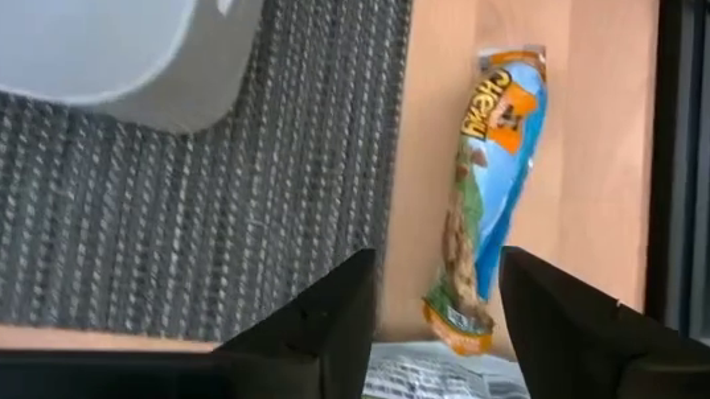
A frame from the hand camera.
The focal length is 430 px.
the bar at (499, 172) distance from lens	7 in
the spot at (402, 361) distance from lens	7 in
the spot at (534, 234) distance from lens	8 in
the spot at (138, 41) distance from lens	8 in
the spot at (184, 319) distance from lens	8 in
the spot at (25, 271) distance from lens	7 in
